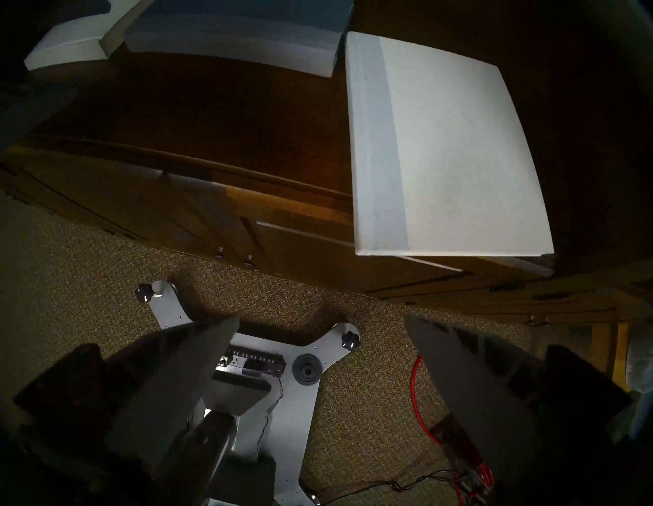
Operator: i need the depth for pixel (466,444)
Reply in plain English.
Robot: The depth is 75.3 cm.
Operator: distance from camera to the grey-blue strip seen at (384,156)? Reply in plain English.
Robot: 20.4 cm.
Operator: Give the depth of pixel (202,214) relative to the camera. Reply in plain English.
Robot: 30.0 cm from the camera.
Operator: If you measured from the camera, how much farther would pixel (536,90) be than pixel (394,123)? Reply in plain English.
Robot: It's 7.3 cm deeper.
